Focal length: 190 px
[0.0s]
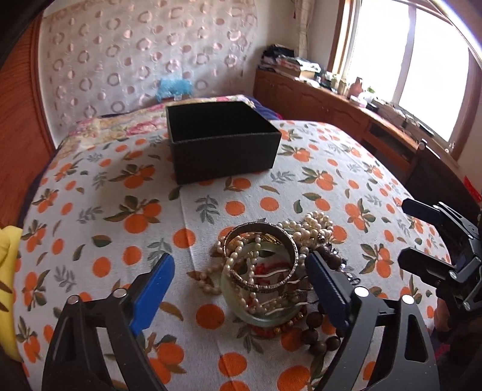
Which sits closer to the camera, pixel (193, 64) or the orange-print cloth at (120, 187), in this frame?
The orange-print cloth at (120, 187)
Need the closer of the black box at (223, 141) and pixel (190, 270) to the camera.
Pixel (190, 270)
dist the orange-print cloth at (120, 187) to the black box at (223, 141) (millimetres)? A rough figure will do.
138 millimeters
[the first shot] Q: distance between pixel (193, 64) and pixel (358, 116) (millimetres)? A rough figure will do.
1668 millimeters
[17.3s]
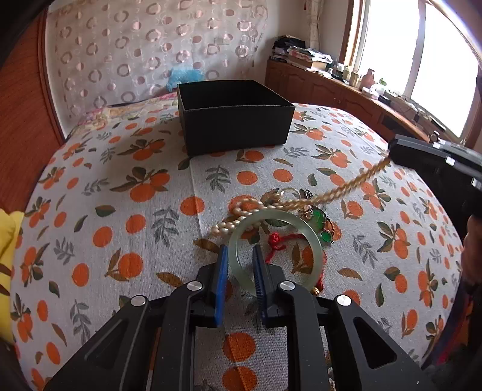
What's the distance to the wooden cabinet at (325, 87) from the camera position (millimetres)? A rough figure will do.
1221 millimeters
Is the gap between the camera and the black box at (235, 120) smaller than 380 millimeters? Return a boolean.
True
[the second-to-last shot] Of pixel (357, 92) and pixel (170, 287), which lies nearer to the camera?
Pixel (170, 287)
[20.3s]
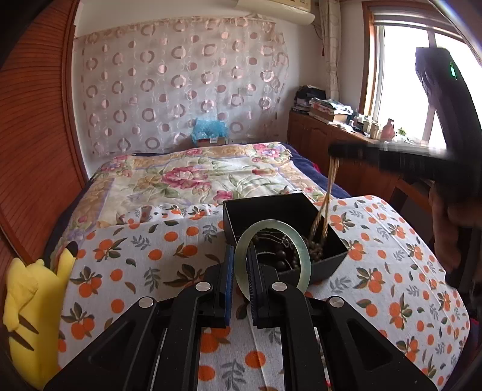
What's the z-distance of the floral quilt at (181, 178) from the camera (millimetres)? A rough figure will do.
993 millimeters
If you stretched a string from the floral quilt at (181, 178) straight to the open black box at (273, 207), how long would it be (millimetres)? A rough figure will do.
827 millimeters
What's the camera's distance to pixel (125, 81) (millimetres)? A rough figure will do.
1256 millimeters
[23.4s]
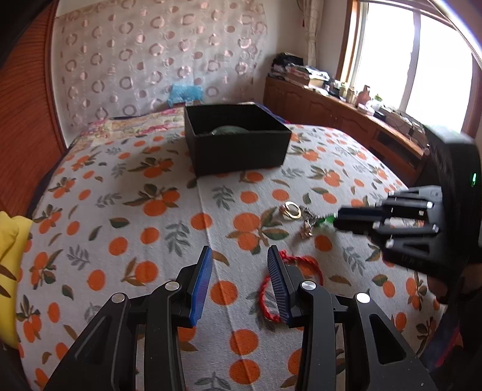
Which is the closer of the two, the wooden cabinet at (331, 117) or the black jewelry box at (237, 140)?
The black jewelry box
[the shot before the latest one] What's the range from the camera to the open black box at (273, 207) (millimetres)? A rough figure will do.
276 millimeters
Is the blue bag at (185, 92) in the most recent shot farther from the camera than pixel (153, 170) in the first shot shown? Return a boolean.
True
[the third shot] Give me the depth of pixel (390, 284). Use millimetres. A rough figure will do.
200 millimeters
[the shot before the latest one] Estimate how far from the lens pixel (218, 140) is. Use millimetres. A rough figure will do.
1781 millimeters
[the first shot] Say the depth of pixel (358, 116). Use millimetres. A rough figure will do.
1017 millimeters
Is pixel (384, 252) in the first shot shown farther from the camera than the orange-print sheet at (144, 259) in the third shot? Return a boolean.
False
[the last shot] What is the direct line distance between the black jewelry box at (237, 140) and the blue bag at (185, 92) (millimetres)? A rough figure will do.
1926 millimeters
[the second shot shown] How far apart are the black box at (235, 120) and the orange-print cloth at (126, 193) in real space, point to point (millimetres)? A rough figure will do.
133 millimeters
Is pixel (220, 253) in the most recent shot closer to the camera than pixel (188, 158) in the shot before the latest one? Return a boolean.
True
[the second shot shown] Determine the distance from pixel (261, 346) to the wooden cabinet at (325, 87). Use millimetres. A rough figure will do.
1717 millimeters
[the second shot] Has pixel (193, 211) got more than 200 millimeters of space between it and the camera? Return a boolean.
False
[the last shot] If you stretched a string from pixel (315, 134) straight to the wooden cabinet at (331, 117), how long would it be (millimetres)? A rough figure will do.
1230 millimeters
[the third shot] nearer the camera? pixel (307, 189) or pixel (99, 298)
Pixel (99, 298)
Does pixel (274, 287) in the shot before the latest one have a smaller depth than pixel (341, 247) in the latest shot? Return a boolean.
True
